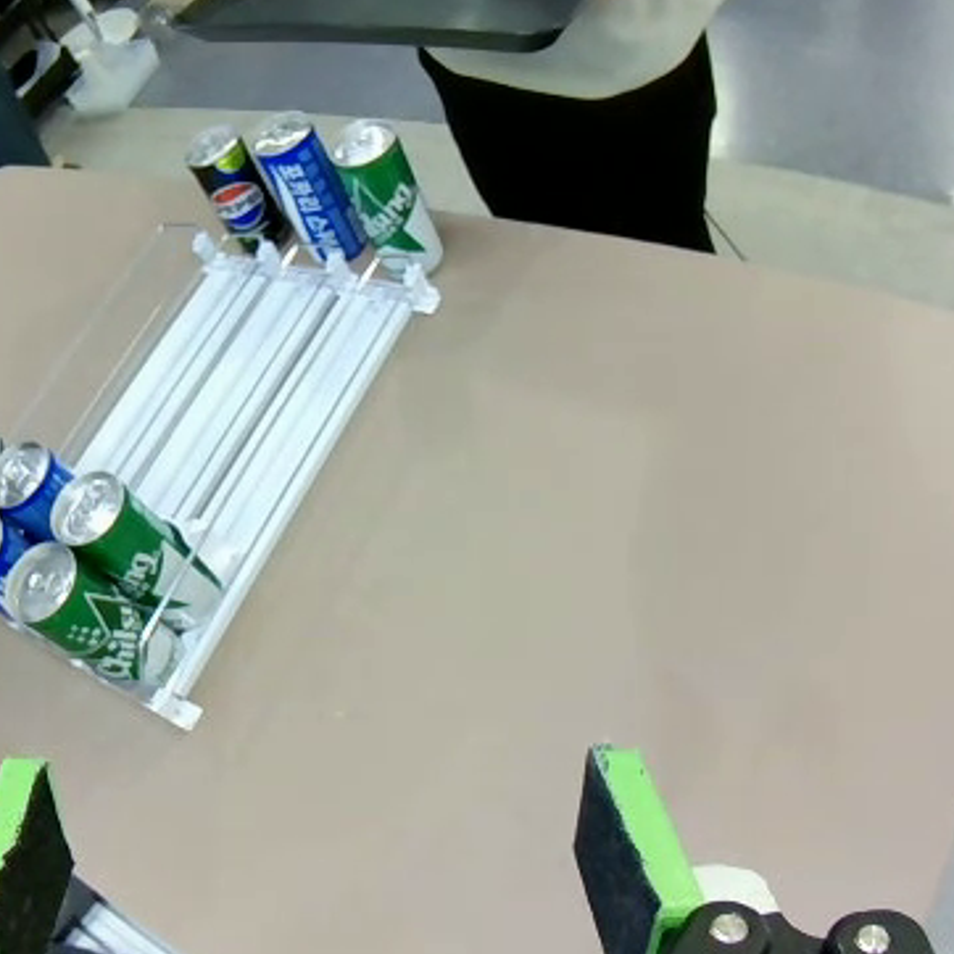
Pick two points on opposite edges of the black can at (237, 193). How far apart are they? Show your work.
Actual span: about 10.7 cm
Opposite edges: (205, 133), (263, 240)
Span in pixels = sqrt((263 - 205)^2 + (240 - 133)^2) = 122 px
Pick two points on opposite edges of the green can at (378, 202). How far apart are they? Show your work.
Actual span: about 5.2 cm
Opposite edges: (355, 213), (419, 186)
Span in pixels = sqrt((419 - 355)^2 + (213 - 186)^2) = 69 px
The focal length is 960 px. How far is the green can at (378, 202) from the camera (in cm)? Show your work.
Depth = focal length * actual span / span in pixels = 960 * 5.2 / 69 = 72.3 cm
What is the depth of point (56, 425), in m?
0.833
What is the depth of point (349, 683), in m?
0.601
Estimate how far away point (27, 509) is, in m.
0.591
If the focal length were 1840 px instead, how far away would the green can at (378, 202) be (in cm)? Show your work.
Depth = focal length * actual span / span in pixels = 1840 * 5.2 / 69 = 138.7 cm
